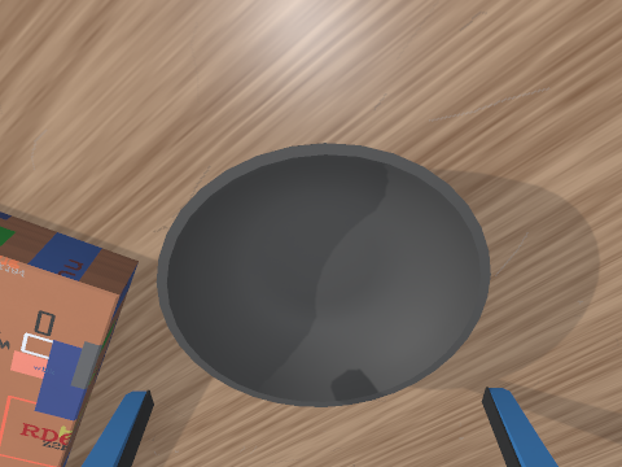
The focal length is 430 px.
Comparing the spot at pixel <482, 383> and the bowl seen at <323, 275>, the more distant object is the spot at pixel <482, 383>.
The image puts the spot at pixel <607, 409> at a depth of 0.204 meters.
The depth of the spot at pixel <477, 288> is 0.132 meters.
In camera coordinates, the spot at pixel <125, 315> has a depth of 0.168 meters.
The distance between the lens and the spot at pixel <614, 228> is 0.152 meters.
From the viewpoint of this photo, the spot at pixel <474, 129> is 0.132 meters away.
